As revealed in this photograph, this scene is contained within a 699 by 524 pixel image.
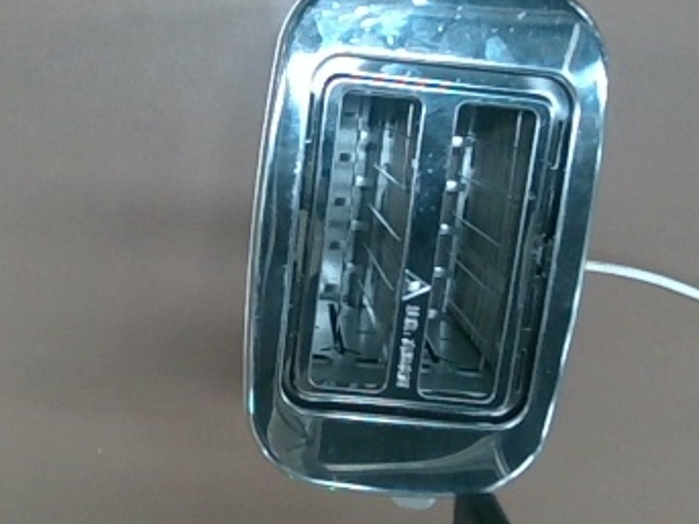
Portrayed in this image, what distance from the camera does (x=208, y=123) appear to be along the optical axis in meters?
0.525

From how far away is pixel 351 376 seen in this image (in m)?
0.385

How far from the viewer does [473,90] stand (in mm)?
353

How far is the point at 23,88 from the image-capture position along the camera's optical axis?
20.05 inches

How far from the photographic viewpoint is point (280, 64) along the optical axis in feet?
1.143

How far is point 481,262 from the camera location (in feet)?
1.340

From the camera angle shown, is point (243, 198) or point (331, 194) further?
point (243, 198)

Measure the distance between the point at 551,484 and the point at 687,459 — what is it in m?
0.102

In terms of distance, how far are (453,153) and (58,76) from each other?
29.1 centimetres

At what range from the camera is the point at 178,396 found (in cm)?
56.4

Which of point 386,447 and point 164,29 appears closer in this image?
point 386,447

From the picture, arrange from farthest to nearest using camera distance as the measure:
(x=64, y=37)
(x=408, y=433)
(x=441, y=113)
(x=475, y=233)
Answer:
(x=64, y=37)
(x=475, y=233)
(x=408, y=433)
(x=441, y=113)

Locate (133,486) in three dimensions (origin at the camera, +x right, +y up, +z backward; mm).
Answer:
(-159, -165, -575)

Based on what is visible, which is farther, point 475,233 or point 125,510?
point 125,510

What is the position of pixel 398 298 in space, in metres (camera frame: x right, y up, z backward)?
(0.022, -0.017, -0.372)

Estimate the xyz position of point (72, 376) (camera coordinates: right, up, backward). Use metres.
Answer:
(-0.199, -0.082, -0.554)

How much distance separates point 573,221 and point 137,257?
30.2 centimetres

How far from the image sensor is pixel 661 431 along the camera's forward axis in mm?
602

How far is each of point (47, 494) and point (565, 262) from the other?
413mm

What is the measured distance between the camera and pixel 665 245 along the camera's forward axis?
57.2 cm

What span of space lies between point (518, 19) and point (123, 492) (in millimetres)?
431

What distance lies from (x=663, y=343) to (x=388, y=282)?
290 millimetres

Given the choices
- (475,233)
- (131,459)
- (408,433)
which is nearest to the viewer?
(408,433)
